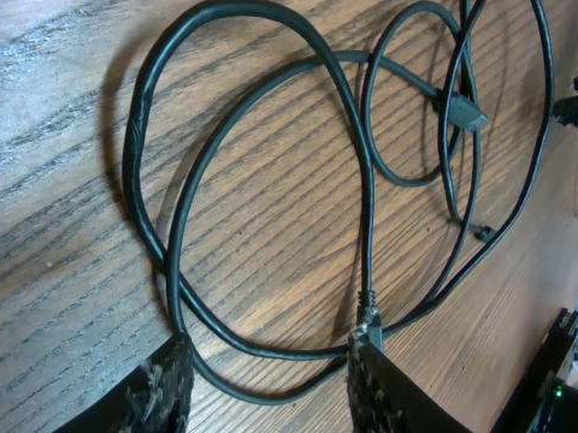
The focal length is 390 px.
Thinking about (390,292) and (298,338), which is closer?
(298,338)

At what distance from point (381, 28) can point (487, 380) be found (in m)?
0.369

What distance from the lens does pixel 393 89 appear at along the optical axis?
0.188m

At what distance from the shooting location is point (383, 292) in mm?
221

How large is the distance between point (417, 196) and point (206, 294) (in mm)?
139

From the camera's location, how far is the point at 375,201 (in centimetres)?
19.7

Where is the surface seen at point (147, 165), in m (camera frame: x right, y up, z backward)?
(-0.042, 0.015, -0.114)

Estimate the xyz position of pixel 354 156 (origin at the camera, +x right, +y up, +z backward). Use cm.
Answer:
(3.0, 2.7, -17.9)

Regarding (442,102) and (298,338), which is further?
(442,102)

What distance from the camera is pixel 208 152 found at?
0.124 m

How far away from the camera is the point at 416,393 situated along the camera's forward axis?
0.066 m

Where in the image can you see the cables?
(370, 229)

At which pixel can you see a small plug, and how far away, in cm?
(467, 114), 22.1 cm

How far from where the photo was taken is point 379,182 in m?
0.196

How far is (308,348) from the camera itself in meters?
0.185

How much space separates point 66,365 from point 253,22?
120 millimetres

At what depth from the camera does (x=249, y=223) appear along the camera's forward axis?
0.475ft

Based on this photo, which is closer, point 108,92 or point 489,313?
point 108,92

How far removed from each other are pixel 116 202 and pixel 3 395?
5.8 cm
